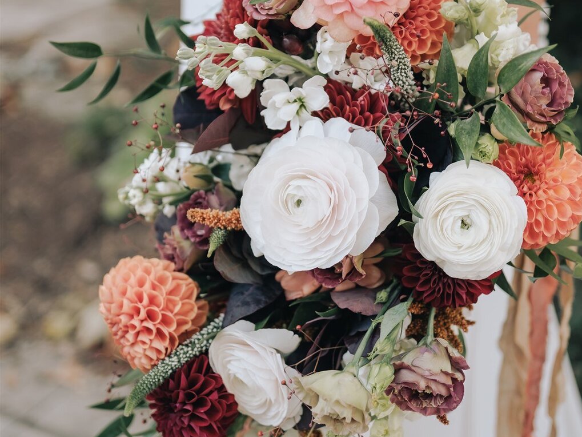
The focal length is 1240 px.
Input: With the gripper opened to 8.4 cm, will the orange dahlia at column 149, row 309 fit between the fingers?
1) Yes
2) No
Output: 1) Yes
Input: I'm about to grab the white ranunculus at column 317, row 197. How wide is it?
1) 4.9 cm
2) 9.6 cm
Output: 2) 9.6 cm
Input: distance from camera to the burgundy dahlia at column 439, row 282?
1) 141.6 cm
2) 499.9 cm
3) 75.3 cm
4) 266.0 cm
Output: 3) 75.3 cm
Input: How far is the orange dahlia at column 149, row 309 from where the picture was taken?
1) 77.7 cm
2) 118.4 cm
Output: 1) 77.7 cm
